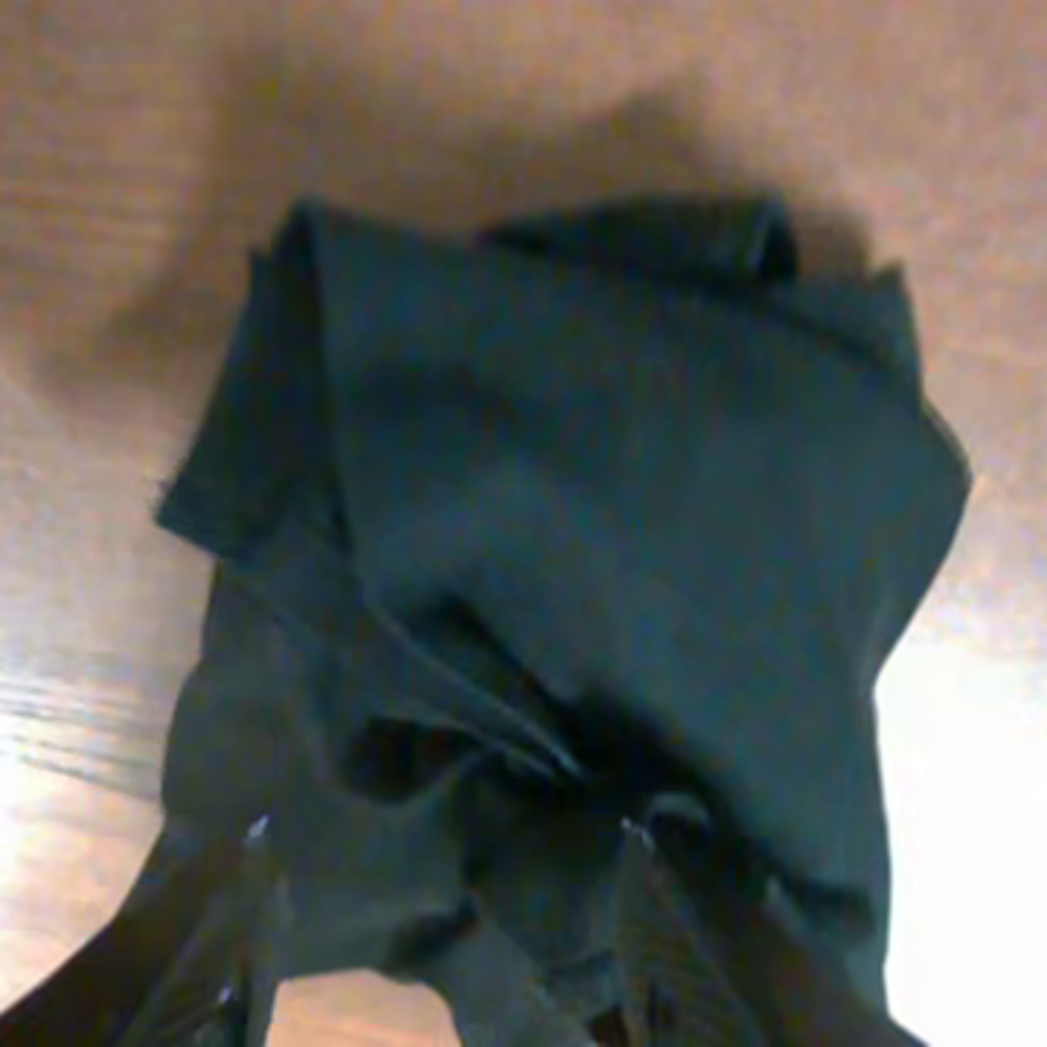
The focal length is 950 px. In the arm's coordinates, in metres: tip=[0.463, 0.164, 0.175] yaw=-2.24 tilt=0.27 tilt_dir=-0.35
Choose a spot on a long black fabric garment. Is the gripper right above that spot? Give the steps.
Long black fabric garment: at (568, 492)
Going straight down, the gripper lands at: (500, 561)
Gap right in the picture: about 0.016 m
Gap up in the picture: about 0.018 m
Picture right, in the arm's axes = (cos(yaw), sin(yaw)) = (cos(-2.24), sin(-2.24)) = (-0.620, -0.784)
Picture up, in the arm's axes = (-sin(yaw), cos(yaw)) = (0.784, -0.620)
Move = gap right * picture right + gap up * picture up = 0.016 * (-0.620, -0.784) + 0.018 * (0.784, -0.620) = (0.004, -0.024) m
New position = tip + move = (0.463, 0.164) + (0.004, -0.024) = (0.467, 0.140) m
Length of the move = sqrt(0.004^2 + (-0.024)^2) = 0.024 m
Lined up (within 0.02 m)? 0.024 >= 0.02, so no
